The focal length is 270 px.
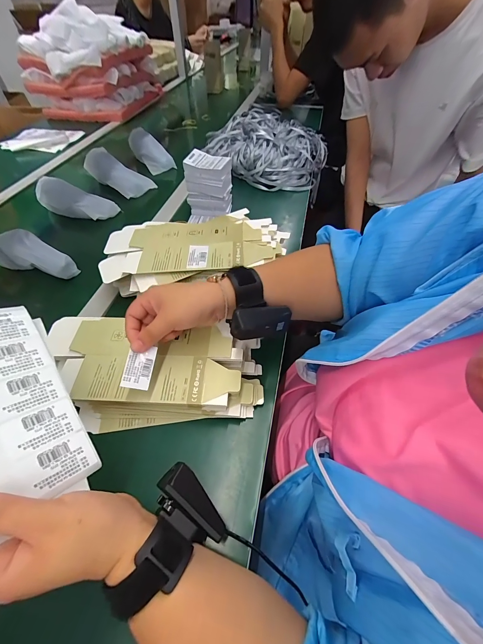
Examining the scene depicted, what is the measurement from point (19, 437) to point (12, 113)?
7.361 ft

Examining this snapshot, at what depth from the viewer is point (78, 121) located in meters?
1.097

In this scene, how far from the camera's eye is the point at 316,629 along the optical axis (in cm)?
19.9

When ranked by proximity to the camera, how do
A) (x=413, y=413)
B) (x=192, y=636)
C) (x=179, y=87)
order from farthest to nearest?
(x=179, y=87)
(x=413, y=413)
(x=192, y=636)

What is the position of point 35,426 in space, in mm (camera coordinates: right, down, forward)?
(-166, 85, 214)

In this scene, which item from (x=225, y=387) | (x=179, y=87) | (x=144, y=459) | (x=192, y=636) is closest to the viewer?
(x=192, y=636)

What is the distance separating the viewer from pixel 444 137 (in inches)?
26.36

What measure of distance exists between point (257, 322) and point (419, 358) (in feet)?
0.486

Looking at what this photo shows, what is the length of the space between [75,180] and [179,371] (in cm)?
148.4

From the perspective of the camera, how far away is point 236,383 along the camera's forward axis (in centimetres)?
31.9

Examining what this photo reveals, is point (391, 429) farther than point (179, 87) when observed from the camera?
No

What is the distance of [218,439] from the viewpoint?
0.335 meters

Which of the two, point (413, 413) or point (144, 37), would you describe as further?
point (144, 37)

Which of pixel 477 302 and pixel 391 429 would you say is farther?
pixel 391 429

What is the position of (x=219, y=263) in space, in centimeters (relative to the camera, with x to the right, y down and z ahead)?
(-3.3, -8.8, 41.0)

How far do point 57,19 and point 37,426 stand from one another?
147.1 centimetres

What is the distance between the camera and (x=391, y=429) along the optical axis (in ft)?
0.760

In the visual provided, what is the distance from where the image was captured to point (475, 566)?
0.447ft

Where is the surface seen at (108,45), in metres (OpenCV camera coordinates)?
(-0.489, -1.016, 1.015)

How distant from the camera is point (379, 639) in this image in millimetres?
163

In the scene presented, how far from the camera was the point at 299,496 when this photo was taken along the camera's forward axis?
347mm

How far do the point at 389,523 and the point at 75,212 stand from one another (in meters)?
0.761

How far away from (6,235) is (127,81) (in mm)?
1061
